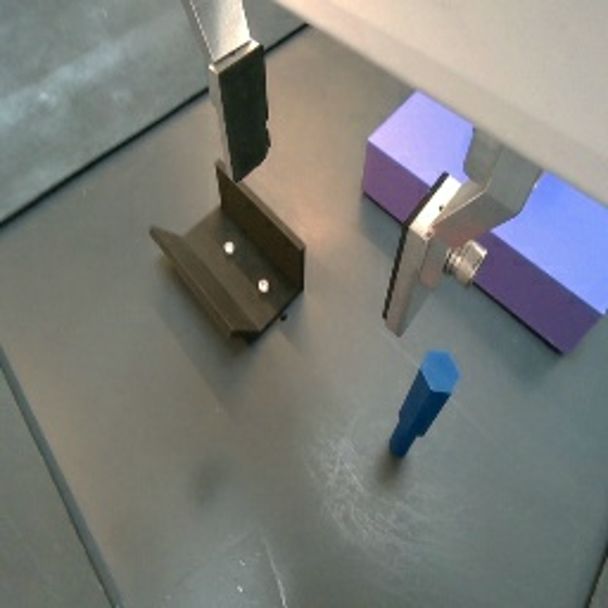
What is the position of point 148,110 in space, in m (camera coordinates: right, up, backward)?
(-0.186, 0.182, -0.462)

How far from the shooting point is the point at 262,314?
34.1cm

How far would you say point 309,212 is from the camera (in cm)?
40.5

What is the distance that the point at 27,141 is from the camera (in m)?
0.400

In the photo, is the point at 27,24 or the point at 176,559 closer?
the point at 176,559

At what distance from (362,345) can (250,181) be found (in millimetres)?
197

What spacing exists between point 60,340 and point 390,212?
0.338 metres

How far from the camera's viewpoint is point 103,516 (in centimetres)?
27.3

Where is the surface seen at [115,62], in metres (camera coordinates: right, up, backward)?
(-0.218, 0.216, -0.440)

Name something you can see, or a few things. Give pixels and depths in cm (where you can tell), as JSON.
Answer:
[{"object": "fixture", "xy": [231, 267], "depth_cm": 36.5}, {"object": "purple block", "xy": [511, 226]}]

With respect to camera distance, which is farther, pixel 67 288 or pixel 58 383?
pixel 67 288

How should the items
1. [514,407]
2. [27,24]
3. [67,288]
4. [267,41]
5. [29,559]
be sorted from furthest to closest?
[267,41] > [27,24] > [67,288] > [514,407] > [29,559]

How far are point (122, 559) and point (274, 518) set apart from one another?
109mm

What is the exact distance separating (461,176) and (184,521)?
0.328 meters

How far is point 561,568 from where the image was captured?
25.9cm

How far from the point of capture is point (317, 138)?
0.458 metres

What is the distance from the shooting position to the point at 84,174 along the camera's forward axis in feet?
1.416

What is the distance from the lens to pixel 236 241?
1.245ft
